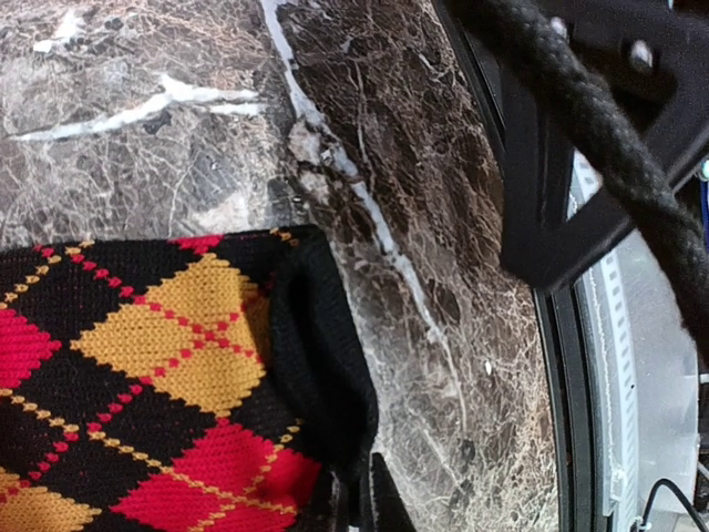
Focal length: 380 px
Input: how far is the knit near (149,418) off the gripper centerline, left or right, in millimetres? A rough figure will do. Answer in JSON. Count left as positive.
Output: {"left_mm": 44}
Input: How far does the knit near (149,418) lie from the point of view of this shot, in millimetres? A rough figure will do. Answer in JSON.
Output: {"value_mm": 70}
